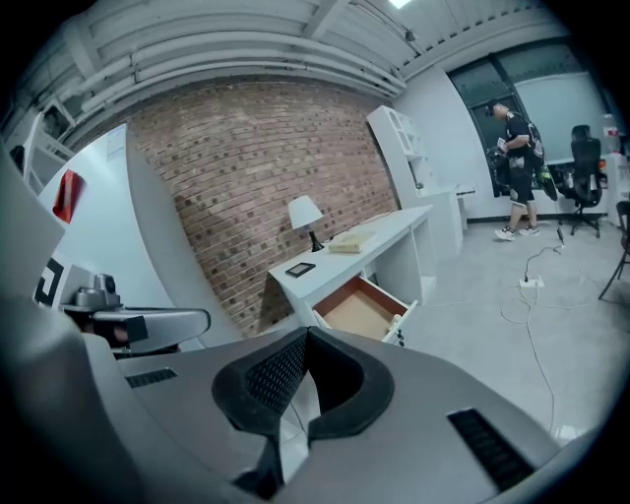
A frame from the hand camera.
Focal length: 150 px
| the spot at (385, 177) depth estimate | 161.1 cm. |
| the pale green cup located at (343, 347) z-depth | No pale green cup visible. |
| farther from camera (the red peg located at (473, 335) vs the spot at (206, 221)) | Can't see any red peg. |
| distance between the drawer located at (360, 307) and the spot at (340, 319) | 11.8 cm. |
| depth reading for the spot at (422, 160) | 162.2 cm. |
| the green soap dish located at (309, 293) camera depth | Not visible. |
